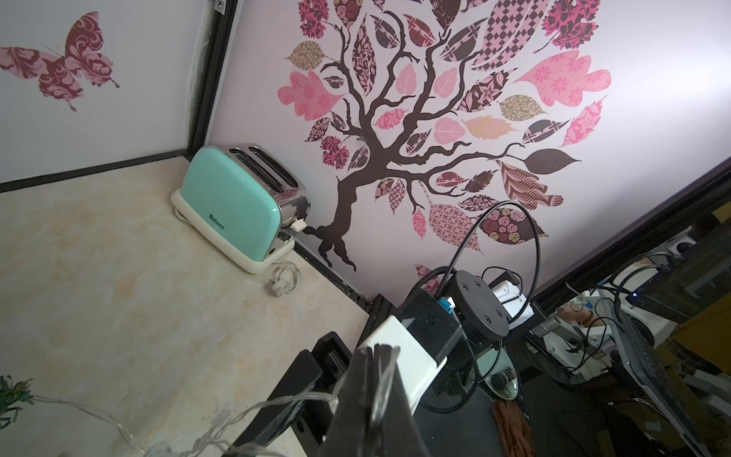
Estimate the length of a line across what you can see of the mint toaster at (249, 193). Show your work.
Physical size ~ 23.9 cm
Edges: (210, 240), (277, 161)
Size in pixels = sqrt((277 - 210)**2 + (240 - 161)**2) = 104 px
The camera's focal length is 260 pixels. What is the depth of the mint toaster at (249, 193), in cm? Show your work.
Distance = focal length * physical size / size in pixels = 260 * 23.9 / 104 = 59.8 cm
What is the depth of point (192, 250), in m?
0.585
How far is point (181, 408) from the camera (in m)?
0.404
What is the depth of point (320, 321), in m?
0.650
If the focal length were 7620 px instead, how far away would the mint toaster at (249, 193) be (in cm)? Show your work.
Distance = focal length * physical size / size in pixels = 7620 * 23.9 / 104 = 1751.1 cm
